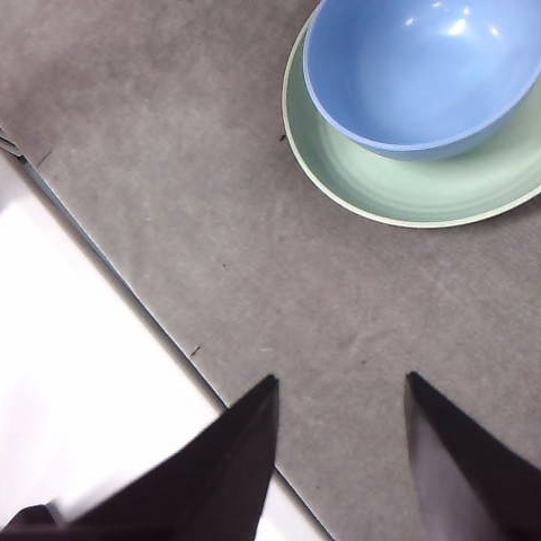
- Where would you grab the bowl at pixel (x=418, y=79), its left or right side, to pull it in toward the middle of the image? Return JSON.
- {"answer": "left"}
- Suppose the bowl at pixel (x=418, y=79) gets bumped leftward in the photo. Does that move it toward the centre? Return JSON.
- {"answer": "yes"}
